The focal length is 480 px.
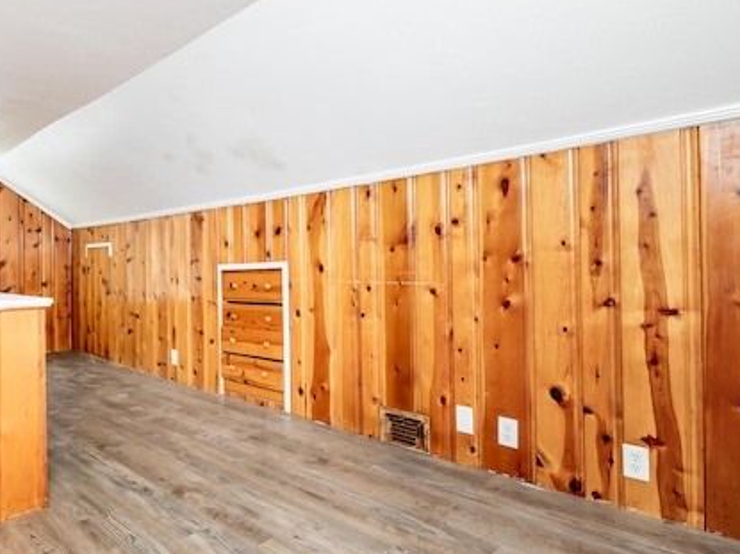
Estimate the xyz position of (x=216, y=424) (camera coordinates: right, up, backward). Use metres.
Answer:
(-1.05, -1.00, -3.14)

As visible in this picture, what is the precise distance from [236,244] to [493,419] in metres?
2.37

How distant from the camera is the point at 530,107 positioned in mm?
2178

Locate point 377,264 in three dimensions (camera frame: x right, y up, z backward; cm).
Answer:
(2, 8, -300)

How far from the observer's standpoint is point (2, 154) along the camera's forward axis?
14.4 ft

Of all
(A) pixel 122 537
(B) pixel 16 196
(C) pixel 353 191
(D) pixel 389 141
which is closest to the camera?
(A) pixel 122 537

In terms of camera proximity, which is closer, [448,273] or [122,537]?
[122,537]

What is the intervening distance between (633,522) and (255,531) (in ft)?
4.99

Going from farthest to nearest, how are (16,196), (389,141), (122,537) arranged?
(16,196) → (389,141) → (122,537)

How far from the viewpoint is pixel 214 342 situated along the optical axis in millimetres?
4035

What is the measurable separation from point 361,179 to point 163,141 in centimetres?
151

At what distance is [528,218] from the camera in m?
2.45

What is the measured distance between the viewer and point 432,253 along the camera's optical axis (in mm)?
2757

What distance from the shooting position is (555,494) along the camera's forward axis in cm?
234

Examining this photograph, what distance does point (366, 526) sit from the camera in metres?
1.95

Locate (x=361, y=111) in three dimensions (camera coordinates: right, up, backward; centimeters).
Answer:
(-6, 84, -246)

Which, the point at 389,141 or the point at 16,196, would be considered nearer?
the point at 389,141

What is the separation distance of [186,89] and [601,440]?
2773mm

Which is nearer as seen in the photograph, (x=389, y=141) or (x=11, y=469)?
(x=11, y=469)

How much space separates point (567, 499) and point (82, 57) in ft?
10.5

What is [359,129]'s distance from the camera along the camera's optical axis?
2600mm

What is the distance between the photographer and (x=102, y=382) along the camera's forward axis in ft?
13.8

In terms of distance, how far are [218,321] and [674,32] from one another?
11.2 feet
